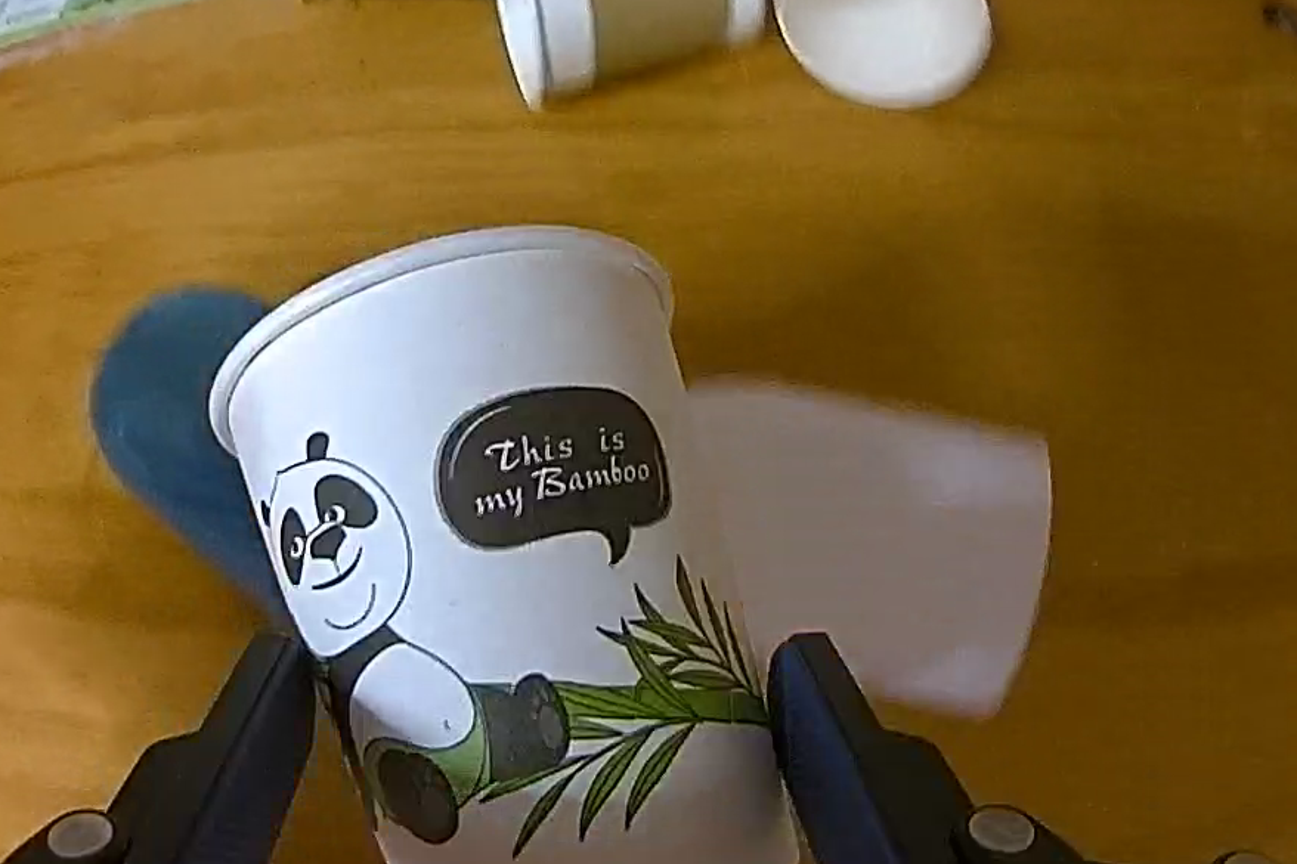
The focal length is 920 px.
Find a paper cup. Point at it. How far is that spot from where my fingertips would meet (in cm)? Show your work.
Where the fingertips would meet: at (552, 665), depth ~ 12.9 cm
Paper cup: at (460, 434), depth ~ 10.2 cm
Ahead = object depth - fingertip depth = 10.2 - 12.9 = -2.7 cm
Right of the fingertips ~ -1.1 cm
Down from the fingertips ~ -3.4 cm
Straight-line distance = sqrt(ahead**2 + right**2 + down**2) = sqrt((-2.7)**2 + (-1.1)**2 + (-3.4)**2) = 4.5 cm
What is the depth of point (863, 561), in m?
0.18
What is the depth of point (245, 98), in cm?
34.6
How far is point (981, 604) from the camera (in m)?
0.17
